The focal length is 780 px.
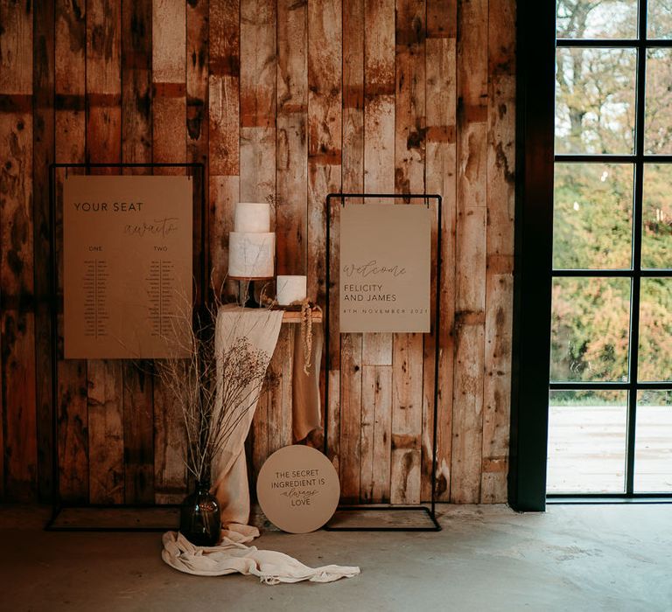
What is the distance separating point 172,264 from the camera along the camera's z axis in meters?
3.38

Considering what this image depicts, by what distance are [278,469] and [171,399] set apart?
0.59 m

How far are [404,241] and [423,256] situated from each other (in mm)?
102

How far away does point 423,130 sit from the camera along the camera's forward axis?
3451 mm

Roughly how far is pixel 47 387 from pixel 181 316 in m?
0.73

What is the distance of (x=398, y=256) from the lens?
3.37m

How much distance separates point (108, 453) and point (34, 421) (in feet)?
1.20

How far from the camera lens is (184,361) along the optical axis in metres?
3.38

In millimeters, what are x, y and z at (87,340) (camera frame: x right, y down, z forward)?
(-1079, 150, 3369)

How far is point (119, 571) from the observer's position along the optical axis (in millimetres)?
2885

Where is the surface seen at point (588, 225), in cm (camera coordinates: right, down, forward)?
(115, -37, 354)

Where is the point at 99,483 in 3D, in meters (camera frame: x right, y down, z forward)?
(-1.08, 0.81, 3.54)

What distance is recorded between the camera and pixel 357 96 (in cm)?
343

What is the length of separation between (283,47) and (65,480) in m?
2.18

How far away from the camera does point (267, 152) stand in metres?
3.43

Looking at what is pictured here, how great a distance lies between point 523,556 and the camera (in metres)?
3.05

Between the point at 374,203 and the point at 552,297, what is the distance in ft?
3.05

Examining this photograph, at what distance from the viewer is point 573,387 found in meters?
3.58
